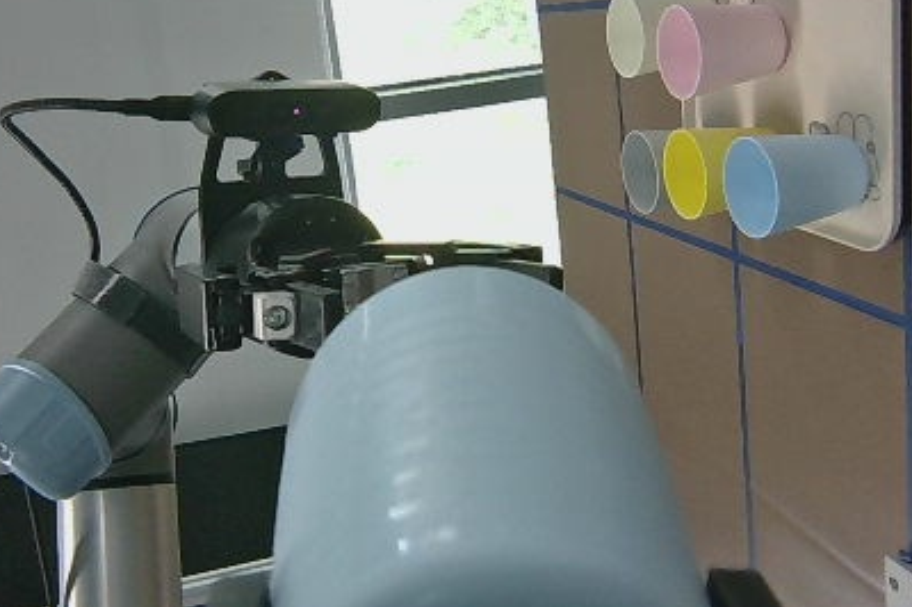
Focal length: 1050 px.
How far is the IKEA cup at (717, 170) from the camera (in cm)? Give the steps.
Physical size ≈ 6.8 cm
Edges: (717, 128), (717, 211)
Apparent size = 211 - 128 = 83 px
Distance = focal length · physical size / apparent size = 1050 · 6.8 / 83 = 86.0 cm
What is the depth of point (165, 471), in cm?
64.4
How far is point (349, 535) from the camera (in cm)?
12.3
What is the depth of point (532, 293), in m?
0.172
